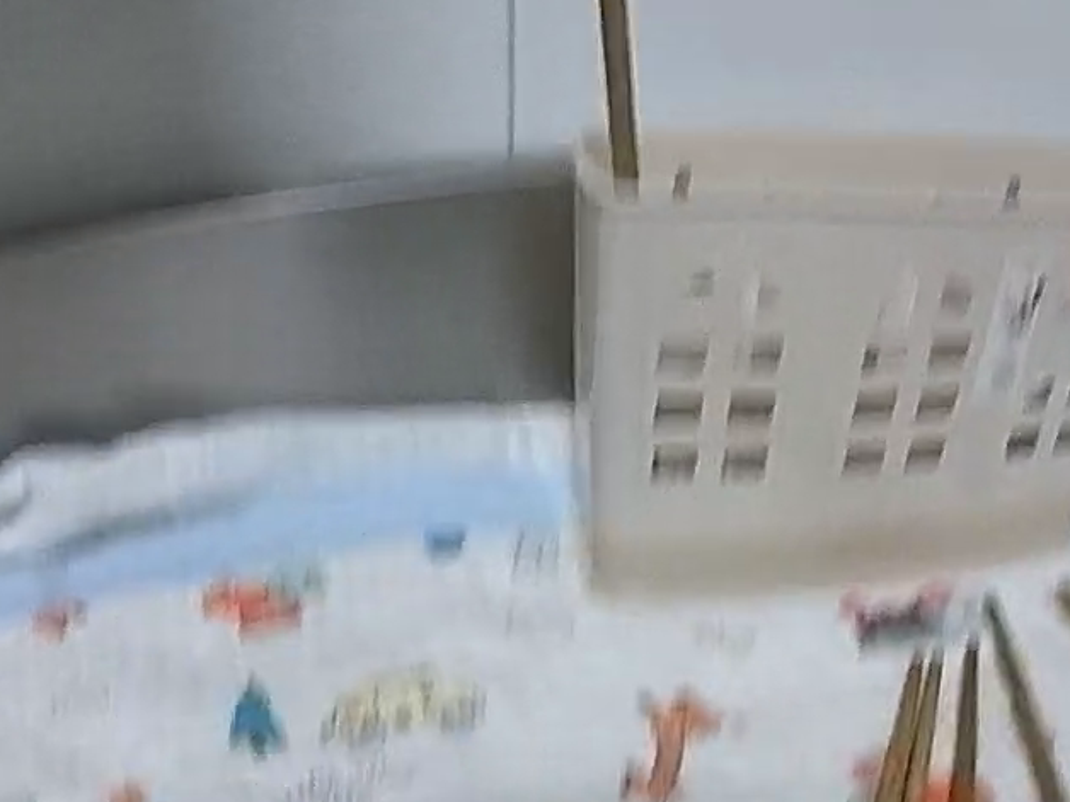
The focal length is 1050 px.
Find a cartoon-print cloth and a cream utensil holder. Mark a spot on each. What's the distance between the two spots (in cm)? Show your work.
Cartoon-print cloth: pixel (159, 729), depth ≈ 29.0 cm
Cream utensil holder: pixel (844, 401), depth ≈ 31.7 cm
Offset in the image plane ≈ 23.2 cm
Depth offset = 31.7 - 29.0 = 2.7 cm
Total distance = √(offset in the image plane² + depth offset²) = √(23.2² + 2.7²) = 23.4 cm
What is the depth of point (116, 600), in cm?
33.4
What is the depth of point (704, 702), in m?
0.32
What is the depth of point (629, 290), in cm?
28.3
